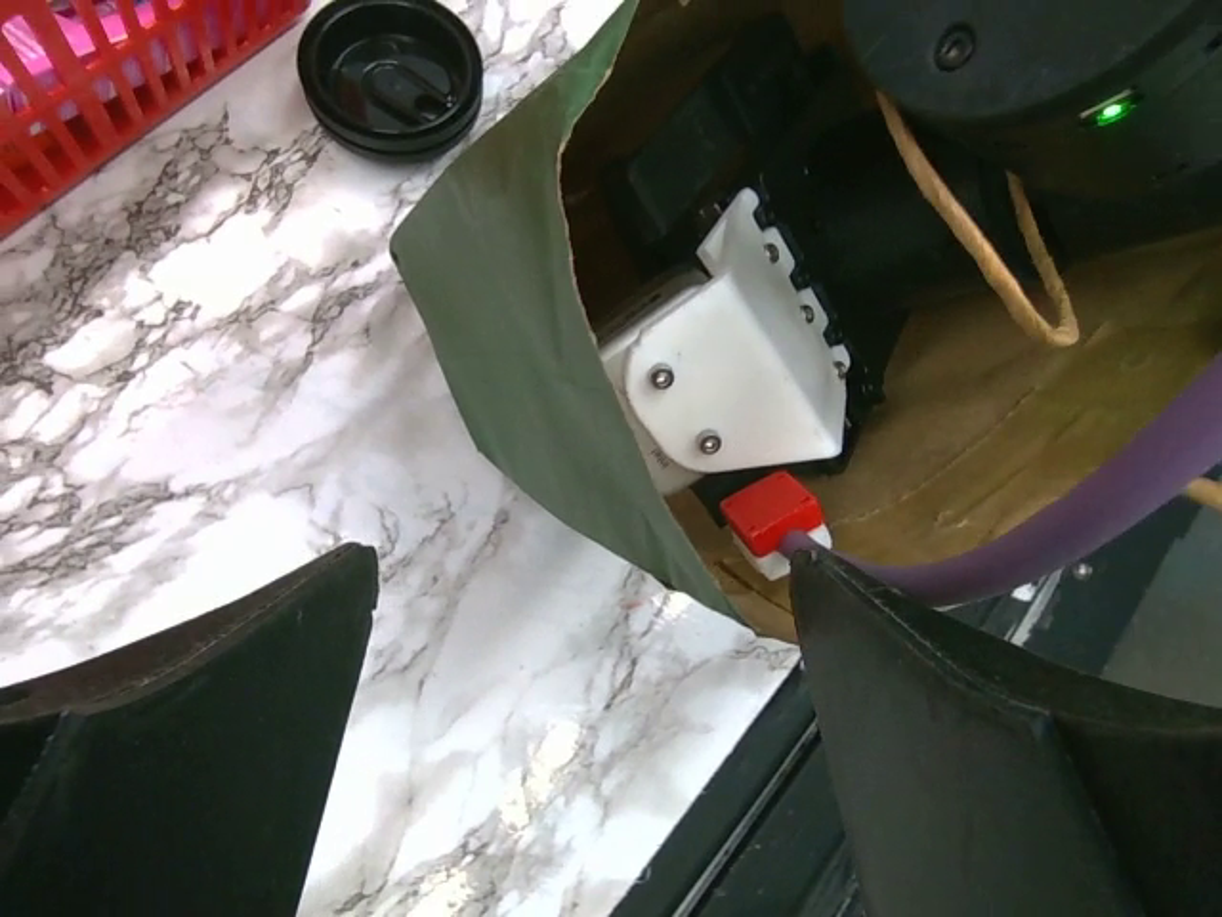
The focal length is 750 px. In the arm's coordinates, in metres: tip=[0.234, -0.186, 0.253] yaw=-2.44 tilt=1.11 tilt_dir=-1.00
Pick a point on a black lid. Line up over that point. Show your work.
Black lid: at (388, 67)
Where the gripper would land: (483, 605)
Gap right in the picture ≈ -0.061 m
Gap up in the picture ≈ 0.276 m
Picture right, in the arm's axes = (cos(yaw), sin(yaw)) = (cos(-2.44), sin(-2.44)) = (-0.764, -0.645)
Picture up, in the arm's axes = (-sin(yaw), cos(yaw)) = (0.645, -0.764)
Move = gap right × picture right + gap up × picture up = -0.061 × (-0.764, -0.645) + 0.276 × (0.645, -0.764) = (0.225, -0.172) m
Goal = tip + move = (0.234, -0.186) + (0.225, -0.172) = (0.459, -0.358) m
Distance to move = √(0.225² + (-0.172)²) = 0.283 m
Lined up already (within 0.02 m)? 0.283 ≥ 0.02, so no
